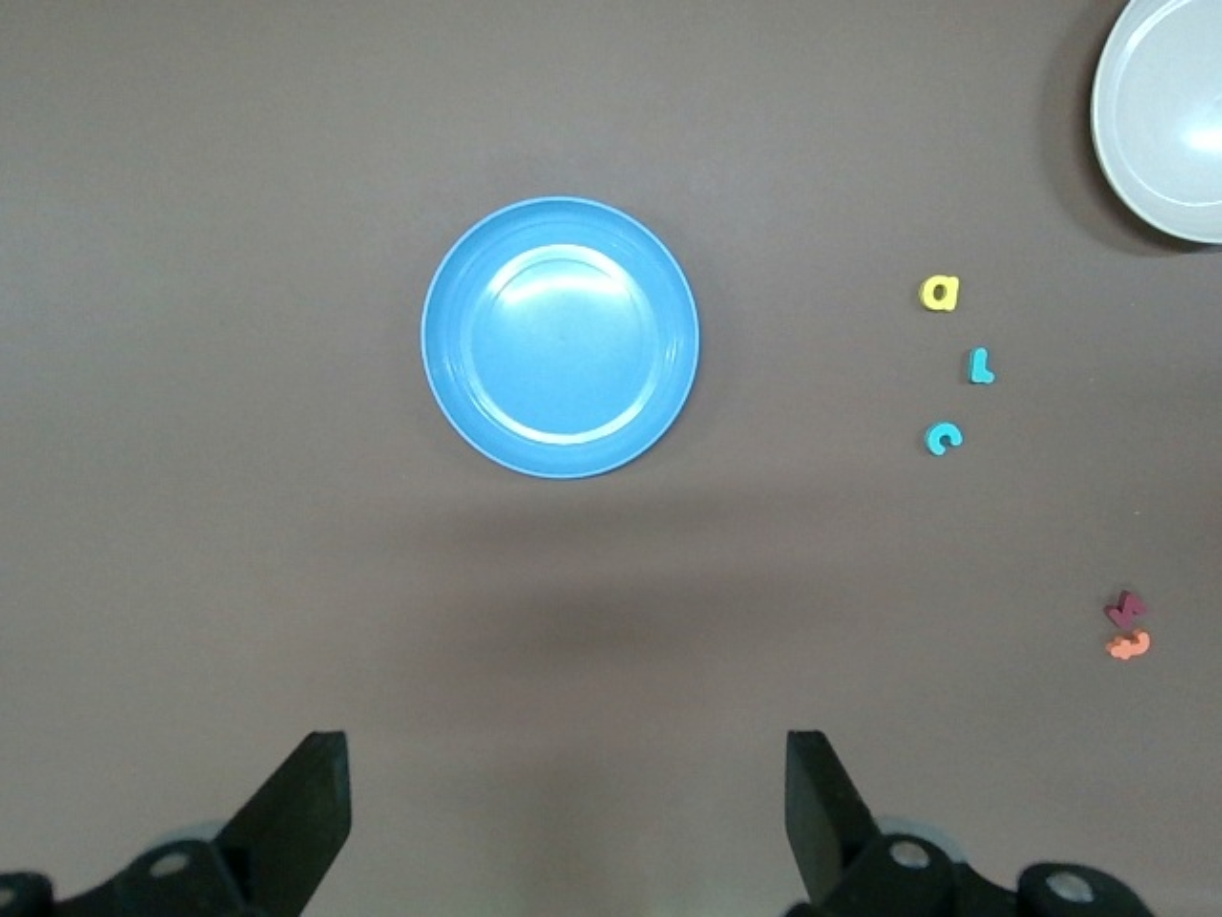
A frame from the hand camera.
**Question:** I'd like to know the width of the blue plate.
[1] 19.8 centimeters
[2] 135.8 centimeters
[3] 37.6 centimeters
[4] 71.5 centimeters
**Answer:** 1

